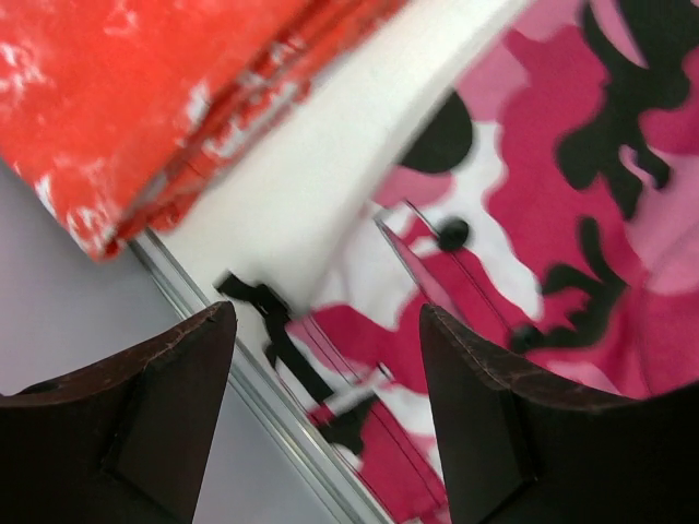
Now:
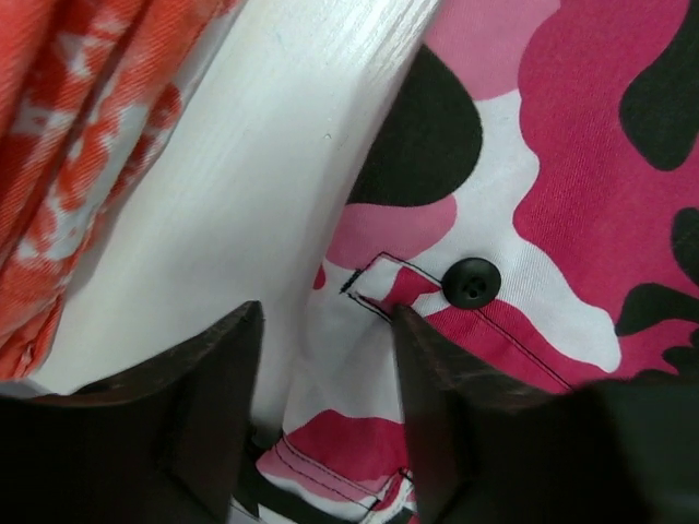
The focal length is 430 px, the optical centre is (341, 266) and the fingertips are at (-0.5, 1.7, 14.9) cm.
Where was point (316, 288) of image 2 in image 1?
[359, 217]
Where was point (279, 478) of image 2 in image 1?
[297, 339]
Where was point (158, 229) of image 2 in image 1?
[274, 163]
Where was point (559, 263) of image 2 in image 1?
[507, 233]
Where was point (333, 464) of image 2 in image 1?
[335, 340]
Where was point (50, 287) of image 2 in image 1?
[211, 172]
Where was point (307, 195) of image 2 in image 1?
[368, 157]
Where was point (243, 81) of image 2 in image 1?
[349, 90]
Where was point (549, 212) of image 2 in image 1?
[506, 200]
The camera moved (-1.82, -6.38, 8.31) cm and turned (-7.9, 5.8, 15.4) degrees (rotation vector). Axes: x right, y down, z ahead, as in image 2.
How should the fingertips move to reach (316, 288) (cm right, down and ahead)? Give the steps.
Match in image 1: (359, 217)
Lens distortion: small
Corrected for the turn = (359, 217) rotated by (7.9, -5.8, -15.4) degrees = (294, 159)
Shift in y = 159 - 288 = -129 px
Pixels from centre = 159 - 266 = -107 px
Depth = (focal length * move down - pixels from centre * move ahead) / shift = (430 * (-6.38) - (-107) * 8.31) / (-129) = (-2743.4 - (-889.17)) / (-129) = -1854.23 / (-129) = 14.4 cm
Right of the camera = (x - centre x) * depth / focal length = (316 - 341) * 14.4 / 430 = -0.8 cm
Down from the camera = (y - centre y) * depth / focal length = (288 - 266) * 14.4 / 430 = 0.7 cm
Offset = (right, down, depth) - fingertips = (-0.8, 0.7, 14.4) - (-0.5, 1.7, 14.9) = (-0.3, -1.0, -0.5) cm
If I closed now, would that point be between the fingertips? maybe
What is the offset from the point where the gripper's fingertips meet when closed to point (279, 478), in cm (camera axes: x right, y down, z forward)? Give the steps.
Match in image 1: (297, 339)
Lens distortion: small
Corrected for the turn = (297, 339) rotated by (7.9, -5.8, -15.4) degrees = (267, 295)
Shift in y = 295 - 478 = -183 px
Pixels from centre = 295 - 266 = 29 px
Depth = (focal length * move down - pixels from centre * move ahead) / shift = (430 * (-6.38) - 29 * 8.31) / (-183) = (-2743.4 - 240.99) / (-183) = -2984.39 / (-183) = 16.3 cm
Right of the camera = (x - centre x) * depth / focal length = (279 - 341) * 16.3 / 430 = -2.4 cm
Down from the camera = (y - centre y) * depth / focal length = (478 - 266) * 16.3 / 430 = 8.0 cm
Offset = (right, down, depth) - fingertips = (-2.4, 8.0, 16.3) - (-0.5, 1.7, 14.9) = (-1.9, 6.3, 1.4) cm
If I closed now, would that point be between the fingertips? no
